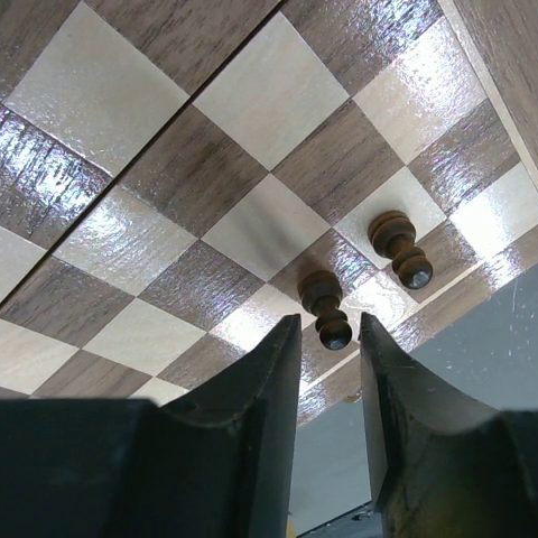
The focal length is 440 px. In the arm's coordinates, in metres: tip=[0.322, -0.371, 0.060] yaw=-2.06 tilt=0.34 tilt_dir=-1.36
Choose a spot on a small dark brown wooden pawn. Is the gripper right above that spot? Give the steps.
Small dark brown wooden pawn: at (391, 232)
Spot straight below the gripper: (329, 326)
Gap right in the image: about 0.023 m
Gap up in the image: about 0.028 m
Image right, in the arm's axes = (cos(yaw), sin(yaw)) = (cos(-2.06), sin(-2.06)) = (-0.470, -0.883)
Image up, in the arm's axes = (-sin(yaw), cos(yaw)) = (0.883, -0.470)
Move = gap right * image right + gap up * image up = 0.023 * (-0.470, -0.883) + 0.028 * (0.883, -0.470) = (0.014, -0.033) m
New position = tip + move = (0.322, -0.371) + (0.014, -0.033) = (0.336, -0.404) m
Length of the move = sqrt(0.014^2 + (-0.033)^2) = 0.036 m
Lined up (within 0.02 m)? 0.036 >= 0.02, so no
